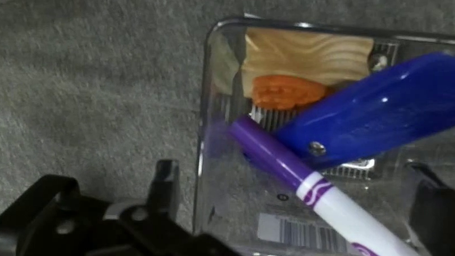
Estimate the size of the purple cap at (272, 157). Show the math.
Actual size ~ 4.2 cm
Opposite edges: (231, 124), (302, 181)
Size in pixels = sqrt((302 - 231)**2 + (181 - 124)**2) = 91 px
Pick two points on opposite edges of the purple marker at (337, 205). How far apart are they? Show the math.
Actual size ~ 1.4 cm
Opposite edges: (325, 221), (346, 195)
Size in pixels = sqrt((346 - 325)**2 + (221 - 195)**2) = 33 px
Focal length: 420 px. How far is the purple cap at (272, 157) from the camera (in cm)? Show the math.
Distance = focal length * actual size / size in pixels = 420 * 4.2 / 91 = 19.4 cm
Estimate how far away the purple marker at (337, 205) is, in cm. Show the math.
Distance = focal length * actual size / size in pixels = 420 * 1.4 / 33 = 17.8 cm
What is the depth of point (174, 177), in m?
0.140
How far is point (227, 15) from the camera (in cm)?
21.9
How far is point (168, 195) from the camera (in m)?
0.129
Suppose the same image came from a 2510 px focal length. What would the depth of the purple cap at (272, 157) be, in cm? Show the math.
Distance = focal length * actual size / size in pixels = 2510 * 4.2 / 91 = 115.8 cm
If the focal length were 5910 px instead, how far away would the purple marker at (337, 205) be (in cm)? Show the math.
Distance = focal length * actual size / size in pixels = 5910 * 1.4 / 33 = 250.7 cm
